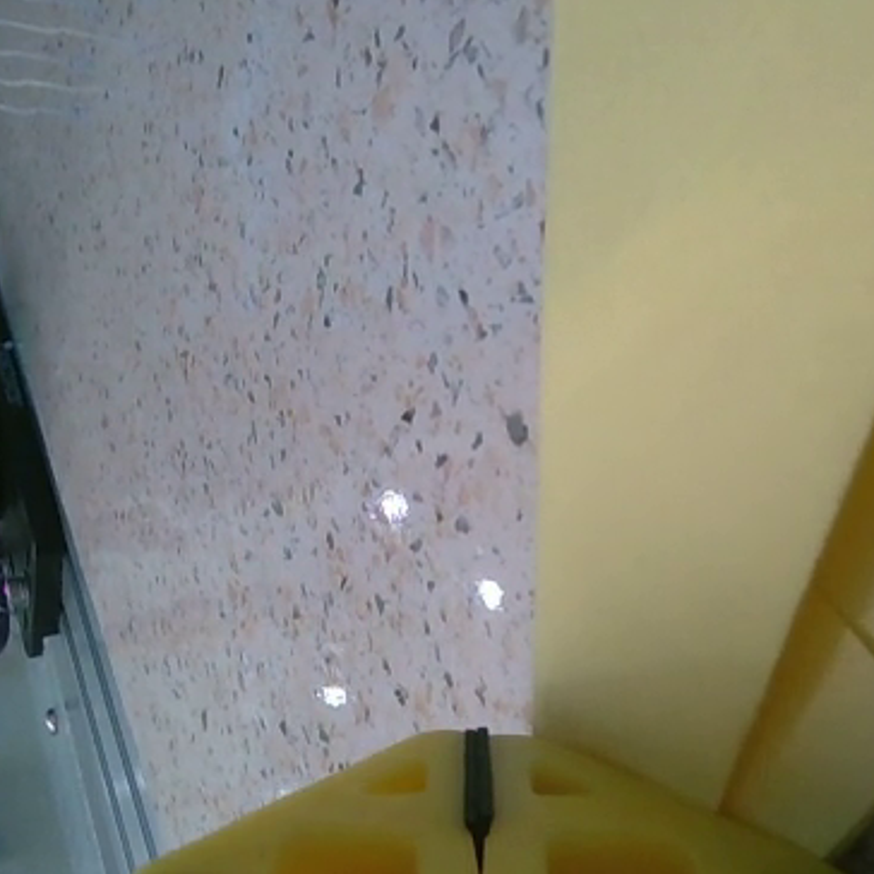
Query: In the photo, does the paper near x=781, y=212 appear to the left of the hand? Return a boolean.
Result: false
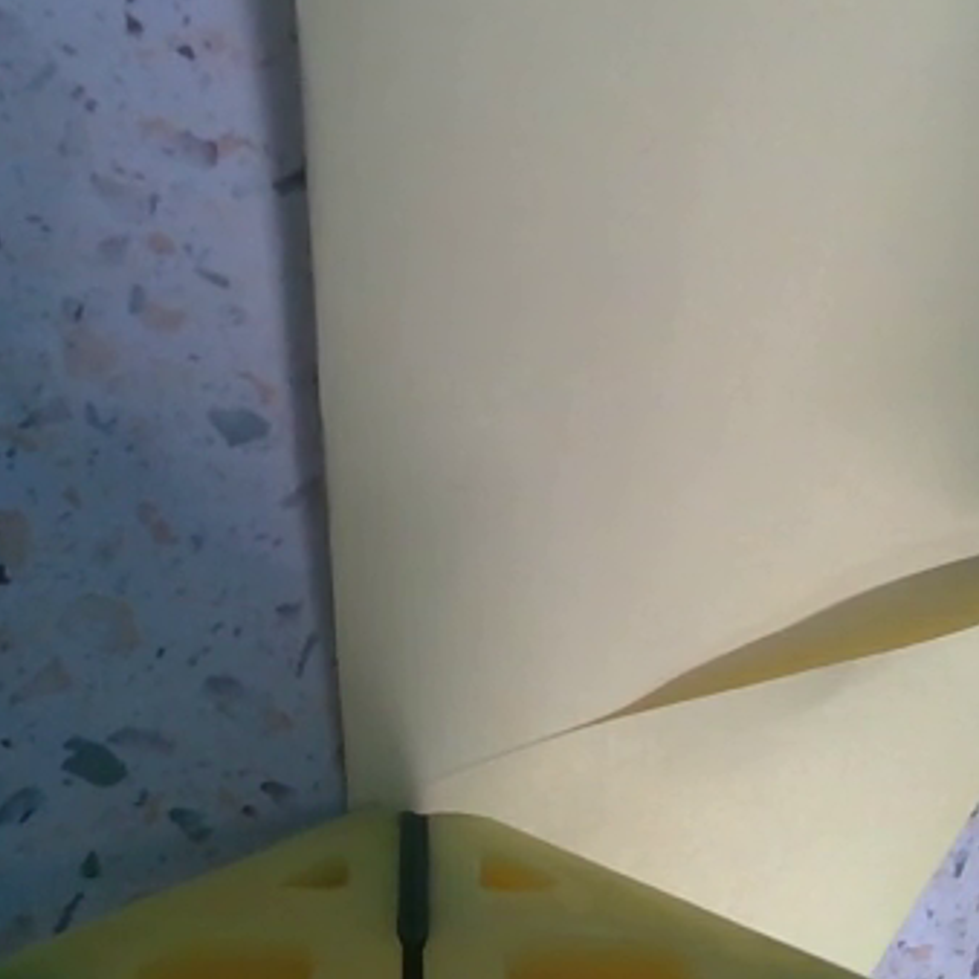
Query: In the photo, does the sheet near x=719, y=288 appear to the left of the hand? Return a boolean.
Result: false
